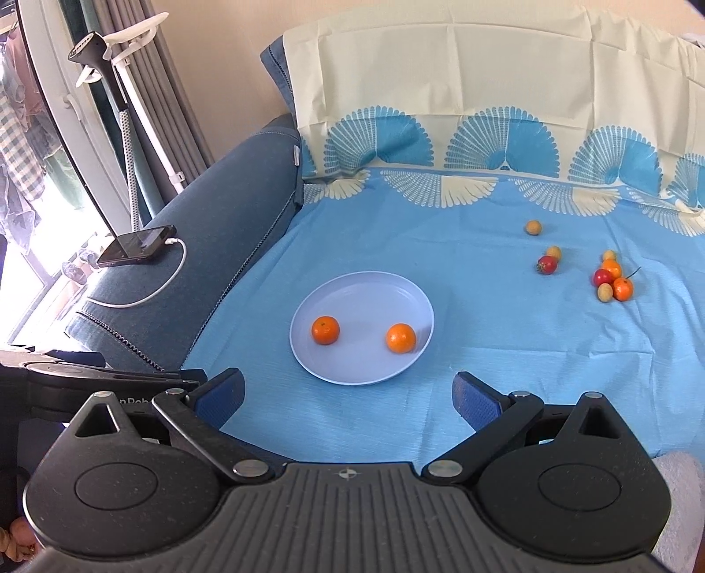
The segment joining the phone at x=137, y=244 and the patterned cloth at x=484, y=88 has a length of 728 mm.
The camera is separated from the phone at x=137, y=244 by 443 mm.
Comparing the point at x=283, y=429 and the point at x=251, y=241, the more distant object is the point at x=251, y=241.
